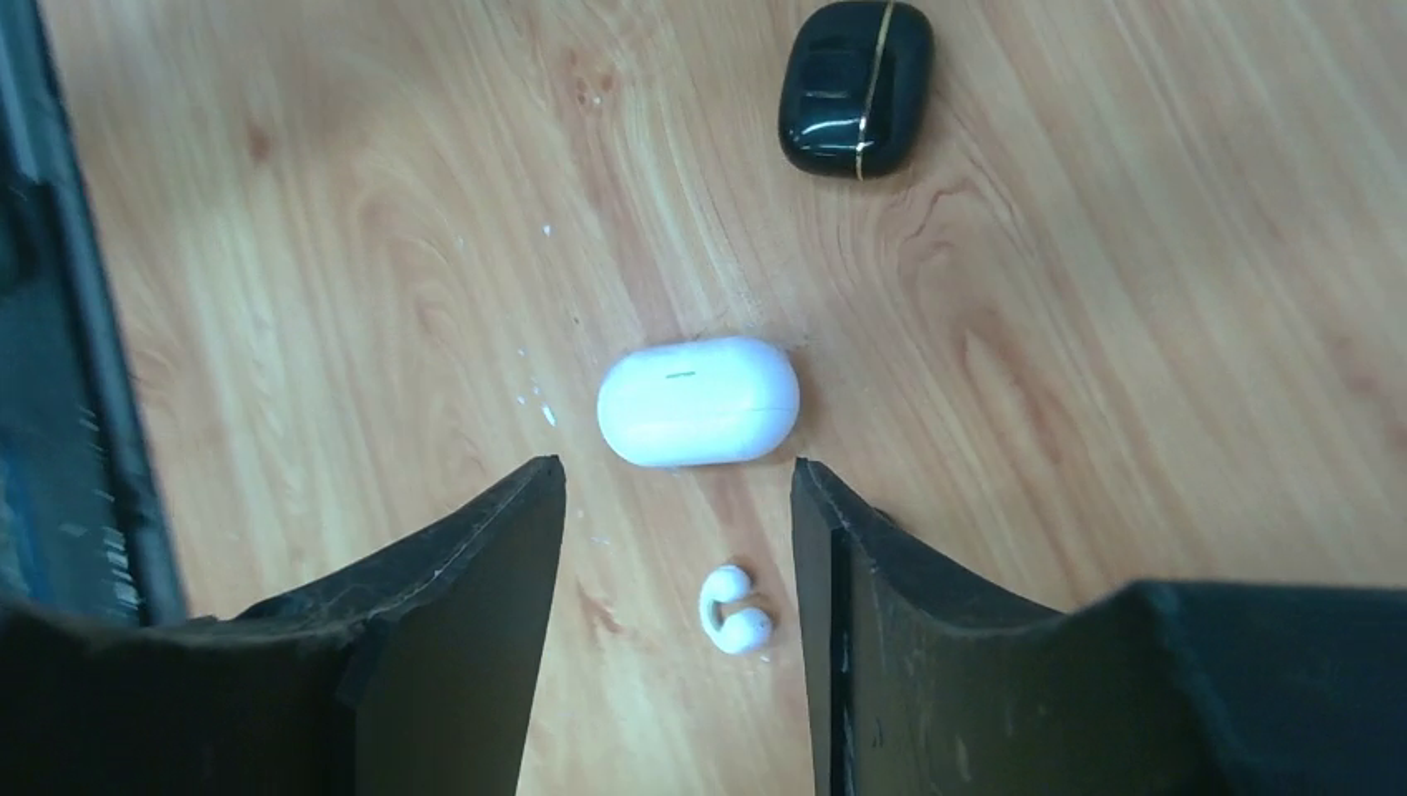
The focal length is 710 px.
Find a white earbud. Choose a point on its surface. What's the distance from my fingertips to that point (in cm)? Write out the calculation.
Where the fingertips would meet: pixel (667, 480), depth ≈ 14.9 cm
White earbud: pixel (740, 634), depth ≈ 22.5 cm
Ahead = object depth - fingertip depth = 22.5 - 14.9 = 7.6 cm
Right of the fingertips ≈ 2.0 cm
Down from the fingertips ≈ 5.8 cm
Distance = √(ahead² + right² + down²) = √(7.6² + 2.0² + 5.8²) = 9.8 cm
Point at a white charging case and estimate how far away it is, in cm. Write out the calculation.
Position in the image: (701, 398)
Edges: (597, 412), (798, 393)
Size in pixels = √((798 - 597)² + (412 - 393)²) = 202 px
Real size ≈ 6.6 cm
Depth = focal length × real size / size in pixels = 710 × 6.6 / 202 = 23.2 cm
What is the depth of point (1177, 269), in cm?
20.0
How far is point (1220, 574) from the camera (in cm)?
19.3
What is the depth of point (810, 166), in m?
0.220
